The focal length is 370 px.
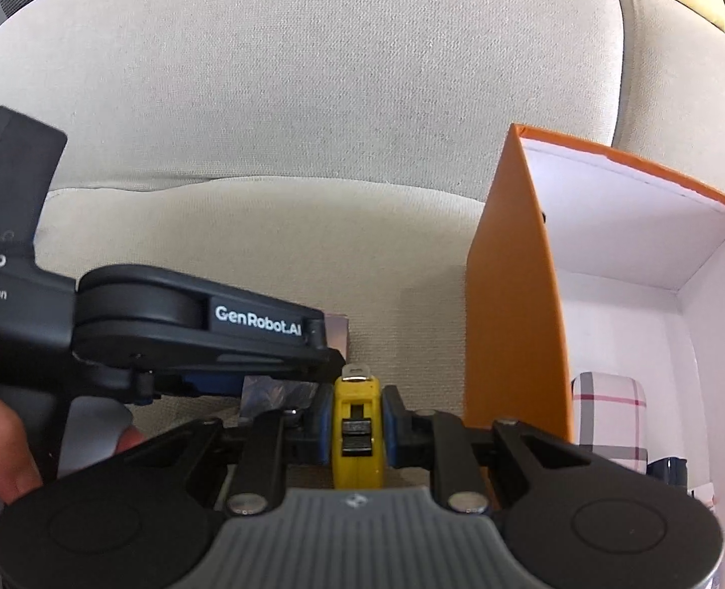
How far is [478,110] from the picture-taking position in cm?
29.2

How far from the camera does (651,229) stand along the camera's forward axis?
0.683 feet

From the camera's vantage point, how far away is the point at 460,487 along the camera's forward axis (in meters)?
0.06

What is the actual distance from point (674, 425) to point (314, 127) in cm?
40.9

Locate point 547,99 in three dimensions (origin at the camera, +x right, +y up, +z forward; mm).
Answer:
(160, 172, 268)

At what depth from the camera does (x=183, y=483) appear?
0.06 metres

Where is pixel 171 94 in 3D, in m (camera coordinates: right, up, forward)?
(-0.197, 0.208, 0.312)

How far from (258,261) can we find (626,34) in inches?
14.92

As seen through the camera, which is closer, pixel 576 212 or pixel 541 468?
pixel 541 468

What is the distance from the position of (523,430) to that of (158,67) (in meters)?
0.42

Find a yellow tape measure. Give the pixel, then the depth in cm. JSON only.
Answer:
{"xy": [356, 435], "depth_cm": 11.3}

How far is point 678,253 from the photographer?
8.63 inches

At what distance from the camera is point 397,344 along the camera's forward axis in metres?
0.25

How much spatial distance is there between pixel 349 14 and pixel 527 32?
14.4 cm

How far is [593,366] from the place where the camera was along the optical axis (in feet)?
0.76

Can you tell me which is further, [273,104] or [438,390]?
[273,104]

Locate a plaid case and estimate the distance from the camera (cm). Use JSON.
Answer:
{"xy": [611, 425], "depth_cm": 18.9}

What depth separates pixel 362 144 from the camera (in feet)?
1.12
